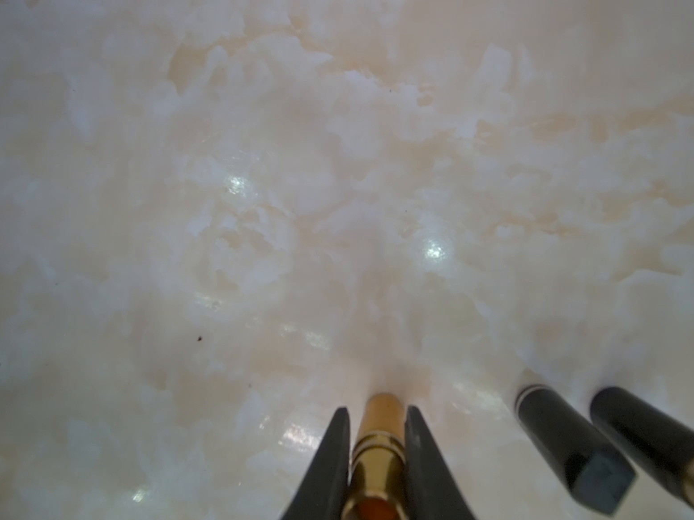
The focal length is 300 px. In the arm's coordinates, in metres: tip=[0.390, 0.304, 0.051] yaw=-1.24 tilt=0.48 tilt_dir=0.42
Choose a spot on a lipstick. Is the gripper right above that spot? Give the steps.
Lipstick: pixel (377, 454)
Where the gripper would land: (378, 428)
Error right in the picture ≈ 0.001 m
Error up in the picture ≈ -0.001 m
Picture right, in the arm's axes = (cos(yaw), sin(yaw)) = (cos(-1.24), sin(-1.24)) = (0.325, -0.946)
Picture up, in the arm's axes = (-sin(yaw), cos(yaw)) = (0.946, 0.325)
Move = error right · picture right + error up · picture up = 0.001 · (0.325, -0.946) + (-0.001) · (0.946, 0.325) = (-0.001, -0.001) m
Goal = tip + move = (0.390, 0.304) + (-0.001, -0.001) = (0.389, 0.303) m
Length of the move = √((-0.001)² + (-0.001)²) = 0.001 m
Lined up (within 0.02 m)? 0.001 < 0.02, so yes
